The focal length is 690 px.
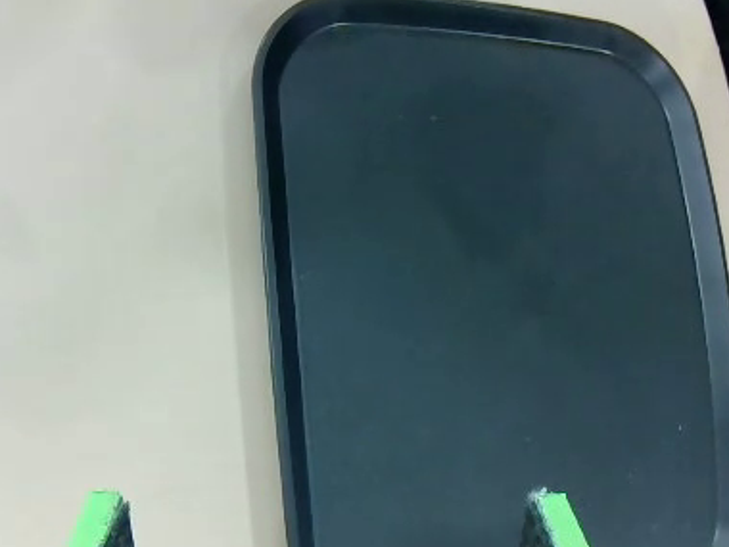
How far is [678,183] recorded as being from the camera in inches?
15.20

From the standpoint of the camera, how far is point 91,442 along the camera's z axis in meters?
0.27

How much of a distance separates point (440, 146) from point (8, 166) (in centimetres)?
20.7

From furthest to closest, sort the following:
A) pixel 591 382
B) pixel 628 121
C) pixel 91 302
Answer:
pixel 628 121
pixel 591 382
pixel 91 302

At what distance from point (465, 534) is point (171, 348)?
159 millimetres

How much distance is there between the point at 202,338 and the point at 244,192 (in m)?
0.07

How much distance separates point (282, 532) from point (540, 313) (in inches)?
6.45

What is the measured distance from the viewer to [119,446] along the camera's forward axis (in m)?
0.27

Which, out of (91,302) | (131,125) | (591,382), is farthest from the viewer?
(591,382)

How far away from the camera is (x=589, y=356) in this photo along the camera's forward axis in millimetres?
344

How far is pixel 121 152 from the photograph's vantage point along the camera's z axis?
0.978 ft

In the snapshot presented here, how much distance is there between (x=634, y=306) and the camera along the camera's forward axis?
359mm

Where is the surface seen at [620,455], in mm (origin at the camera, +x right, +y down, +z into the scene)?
(136, 94, 339)

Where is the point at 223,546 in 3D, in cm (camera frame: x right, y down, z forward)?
(-6.0, 11.7, 27.7)

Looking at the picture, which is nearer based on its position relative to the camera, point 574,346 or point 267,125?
point 267,125

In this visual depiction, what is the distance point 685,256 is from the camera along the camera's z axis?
0.38 meters

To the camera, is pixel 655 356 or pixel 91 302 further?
pixel 655 356

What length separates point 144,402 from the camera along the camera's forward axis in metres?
0.28

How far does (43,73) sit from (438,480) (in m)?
0.27

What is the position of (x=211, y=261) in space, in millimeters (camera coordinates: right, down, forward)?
(-67, -5, 300)

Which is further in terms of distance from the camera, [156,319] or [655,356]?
[655,356]

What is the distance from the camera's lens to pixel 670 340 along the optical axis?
362 mm

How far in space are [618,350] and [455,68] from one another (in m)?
0.17
